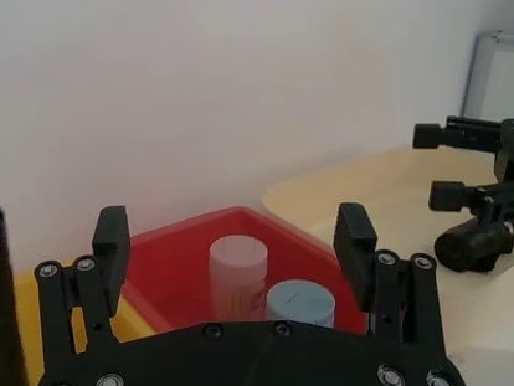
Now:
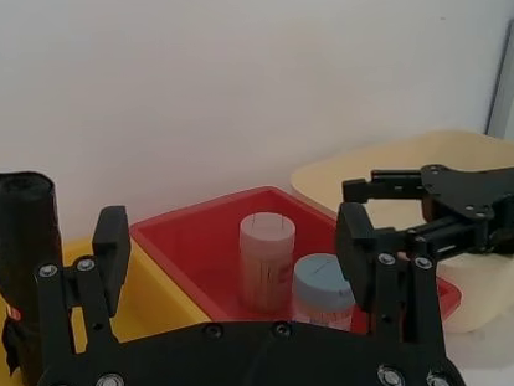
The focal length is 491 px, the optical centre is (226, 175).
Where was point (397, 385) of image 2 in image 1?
on the gripper
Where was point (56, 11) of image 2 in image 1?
[10, 24]
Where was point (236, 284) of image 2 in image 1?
[207, 311]
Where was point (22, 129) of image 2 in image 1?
out of view
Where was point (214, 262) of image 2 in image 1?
[183, 287]
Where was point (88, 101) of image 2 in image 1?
[46, 119]
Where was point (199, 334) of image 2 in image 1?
on the gripper
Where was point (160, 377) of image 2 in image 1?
on the gripper
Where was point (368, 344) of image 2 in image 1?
on the gripper
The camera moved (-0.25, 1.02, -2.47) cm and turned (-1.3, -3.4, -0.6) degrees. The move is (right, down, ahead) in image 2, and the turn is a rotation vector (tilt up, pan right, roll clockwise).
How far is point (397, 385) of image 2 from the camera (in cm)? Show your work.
In image 1: it moves with the camera, so can't triangulate
Depth ~ 11.1 cm
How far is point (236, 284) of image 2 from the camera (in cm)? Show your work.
In image 1: (207, 311)
Lens distortion: small
With the camera's turn undone = (207, 311) rotated by (1.3, 3.4, 0.6) degrees = (235, 299)
Disparity in y = 299 - 284 = 15 px
Pixels from centre = 299 - 175 = 124 px
Depth = (focal length * move down - pixels from centre * move ahead) / disparity = (491 * 1.02 - 124 * (-2.47)) / 15 = (500.82 - (-306.28)) / 15 = 807.1 / 15 = 53.8 cm
